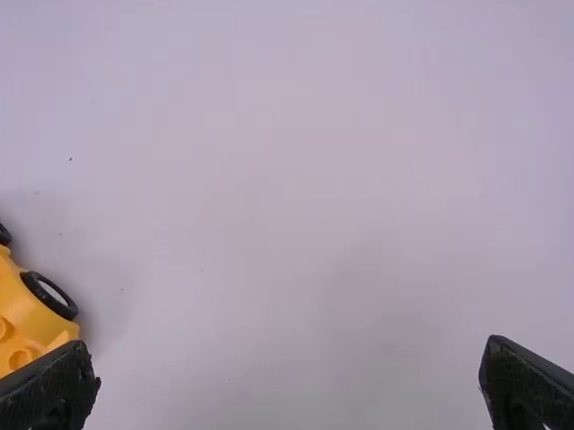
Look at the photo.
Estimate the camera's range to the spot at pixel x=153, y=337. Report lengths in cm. 17.4 centimeters.
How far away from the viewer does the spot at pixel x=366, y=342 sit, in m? 0.179 meters.
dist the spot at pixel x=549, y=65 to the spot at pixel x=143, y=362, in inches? 11.1 inches.
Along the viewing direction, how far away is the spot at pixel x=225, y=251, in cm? 19.1 centimeters.
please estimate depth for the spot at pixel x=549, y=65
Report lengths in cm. 24.6 centimeters.
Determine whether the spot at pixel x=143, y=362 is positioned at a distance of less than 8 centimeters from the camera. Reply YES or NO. NO.
